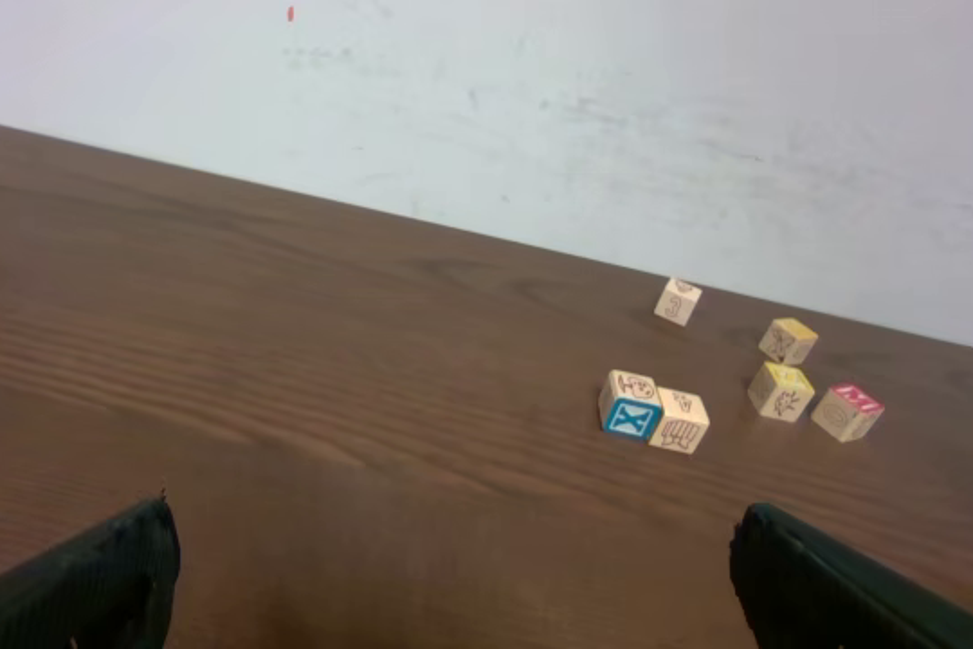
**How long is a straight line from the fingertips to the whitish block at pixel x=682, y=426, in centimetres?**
31.3

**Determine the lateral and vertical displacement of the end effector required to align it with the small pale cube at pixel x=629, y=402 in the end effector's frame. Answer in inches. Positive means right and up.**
(4.3, -5.4)

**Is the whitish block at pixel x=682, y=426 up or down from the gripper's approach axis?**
down

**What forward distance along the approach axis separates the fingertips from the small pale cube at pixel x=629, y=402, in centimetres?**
24.4

